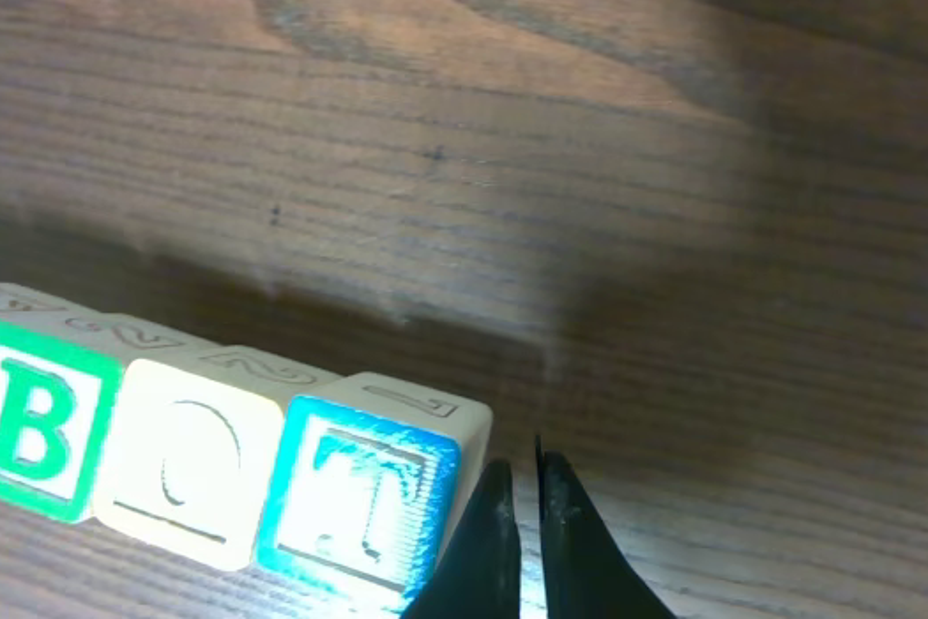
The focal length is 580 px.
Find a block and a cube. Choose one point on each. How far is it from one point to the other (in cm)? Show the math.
Block: at (205, 397), depth ≈ 9.5 cm
Cube: at (48, 361), depth ≈ 9.8 cm
Offset in the image plane ≈ 2.9 cm
Depth offset = 9.8 - 9.5 = 0.3 cm
Total distance = √(offset in the image plane² + depth offset²) = √(2.9² + 0.3²) = 2.9 cm
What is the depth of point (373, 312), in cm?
12.3
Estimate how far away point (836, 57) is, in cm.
11.2
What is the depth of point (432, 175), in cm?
12.2
